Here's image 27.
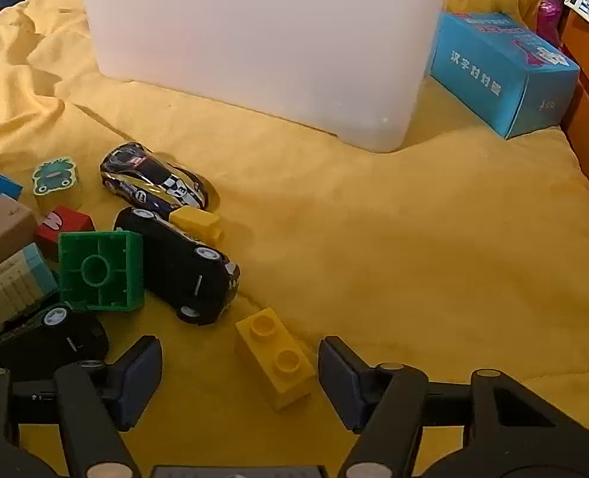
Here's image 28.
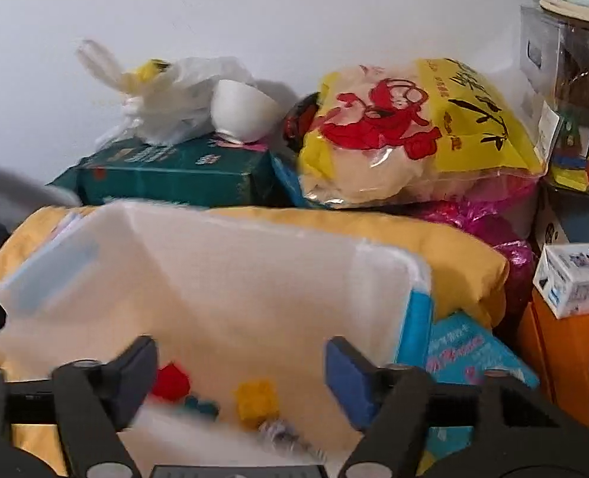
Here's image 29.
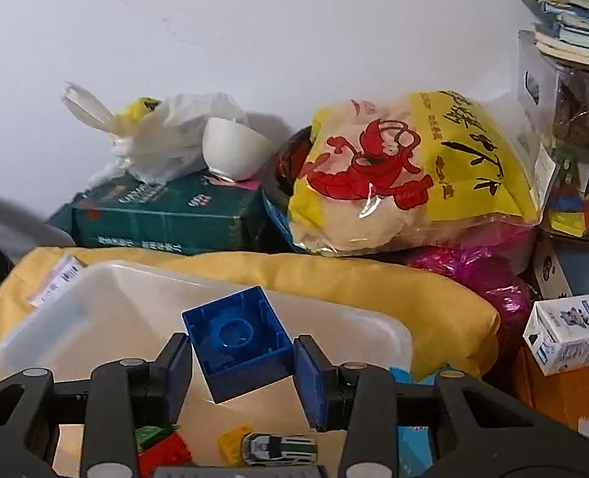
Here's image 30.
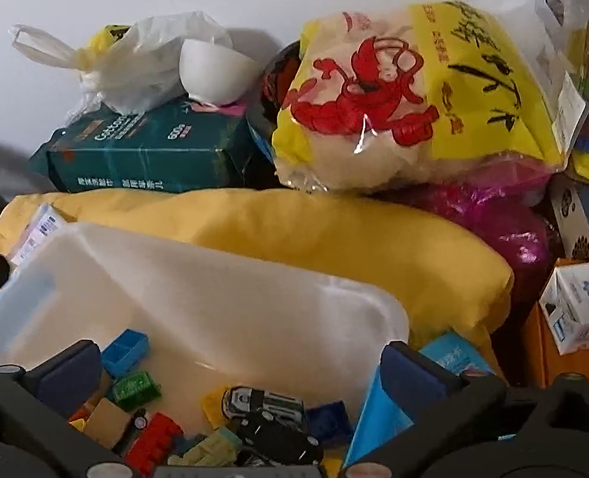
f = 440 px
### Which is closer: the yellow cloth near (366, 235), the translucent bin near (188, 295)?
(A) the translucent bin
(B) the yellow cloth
(A)

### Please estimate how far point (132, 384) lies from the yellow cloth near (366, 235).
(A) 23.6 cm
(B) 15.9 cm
(A)

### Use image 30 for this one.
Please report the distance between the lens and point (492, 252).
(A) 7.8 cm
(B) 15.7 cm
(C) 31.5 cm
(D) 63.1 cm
(C)

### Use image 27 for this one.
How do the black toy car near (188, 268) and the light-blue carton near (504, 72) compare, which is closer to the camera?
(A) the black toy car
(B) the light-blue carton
(A)

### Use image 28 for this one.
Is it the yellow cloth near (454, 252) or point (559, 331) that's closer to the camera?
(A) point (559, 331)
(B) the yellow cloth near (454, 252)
(A)

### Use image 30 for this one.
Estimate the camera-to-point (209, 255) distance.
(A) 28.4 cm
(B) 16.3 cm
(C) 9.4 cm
(A)

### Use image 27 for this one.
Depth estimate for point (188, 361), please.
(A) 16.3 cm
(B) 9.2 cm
(A)

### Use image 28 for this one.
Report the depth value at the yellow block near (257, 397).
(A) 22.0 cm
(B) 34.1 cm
(B)

